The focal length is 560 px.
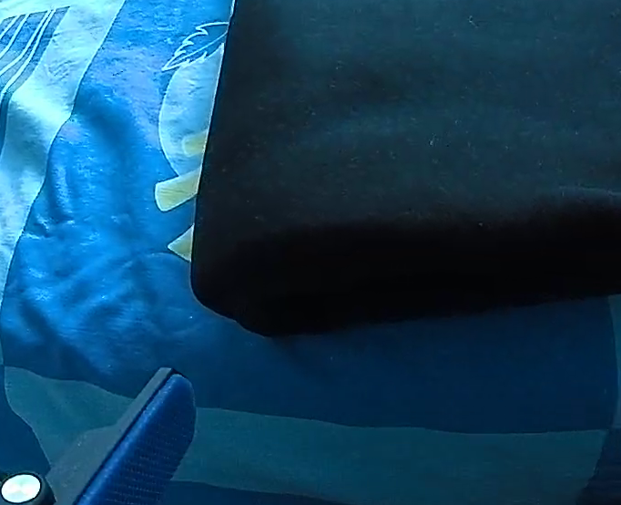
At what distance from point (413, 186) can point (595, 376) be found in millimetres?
88

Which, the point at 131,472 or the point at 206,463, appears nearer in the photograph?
the point at 131,472

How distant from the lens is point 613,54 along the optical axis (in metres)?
0.15

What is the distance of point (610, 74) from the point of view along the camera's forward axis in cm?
14.2

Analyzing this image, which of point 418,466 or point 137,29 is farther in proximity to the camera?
point 137,29

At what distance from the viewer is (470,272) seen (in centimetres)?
12.4

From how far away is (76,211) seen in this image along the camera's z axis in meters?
0.21

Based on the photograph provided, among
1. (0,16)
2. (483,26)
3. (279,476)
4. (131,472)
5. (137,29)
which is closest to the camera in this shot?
(131,472)

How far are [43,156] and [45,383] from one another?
100mm

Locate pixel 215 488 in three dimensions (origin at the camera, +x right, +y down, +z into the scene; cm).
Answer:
(-3.8, 8.8, 19.7)

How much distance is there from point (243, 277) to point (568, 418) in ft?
0.35

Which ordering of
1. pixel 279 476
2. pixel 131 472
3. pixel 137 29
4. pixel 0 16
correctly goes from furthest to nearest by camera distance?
pixel 0 16 > pixel 137 29 > pixel 279 476 > pixel 131 472

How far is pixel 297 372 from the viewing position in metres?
0.17

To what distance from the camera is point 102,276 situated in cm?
19.7

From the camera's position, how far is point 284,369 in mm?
173

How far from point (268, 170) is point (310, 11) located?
0.06m

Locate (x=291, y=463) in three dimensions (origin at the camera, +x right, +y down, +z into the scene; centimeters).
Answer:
(-0.8, 7.2, 18.2)

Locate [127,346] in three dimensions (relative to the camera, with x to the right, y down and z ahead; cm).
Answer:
(-6.4, 3.3, 18.5)

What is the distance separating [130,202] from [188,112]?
0.150ft

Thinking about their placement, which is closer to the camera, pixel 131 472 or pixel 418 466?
pixel 131 472

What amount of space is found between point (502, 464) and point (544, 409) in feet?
0.08

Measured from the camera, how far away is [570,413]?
15.3cm

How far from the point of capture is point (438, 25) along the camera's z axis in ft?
0.51
